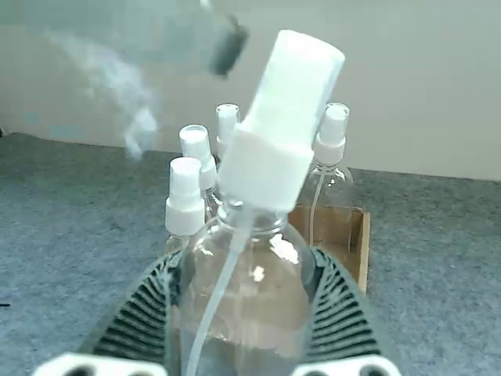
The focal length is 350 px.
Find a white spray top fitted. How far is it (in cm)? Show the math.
Location: (185, 207)
Endpoints: (185, 157), (185, 236)
Span in pixels = 236 - 157 = 79 px
True span ~ 4.5 cm
Distance from the camera = focal length * true span / span in pixels = 350 * 4.5 / 79 = 19.9 cm
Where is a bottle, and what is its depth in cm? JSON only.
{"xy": [247, 265], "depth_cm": 10.3}
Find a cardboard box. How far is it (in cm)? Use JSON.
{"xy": [329, 222], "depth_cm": 31.7}
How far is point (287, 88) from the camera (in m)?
0.09
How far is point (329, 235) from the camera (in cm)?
33.0
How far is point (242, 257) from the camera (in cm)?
10.3
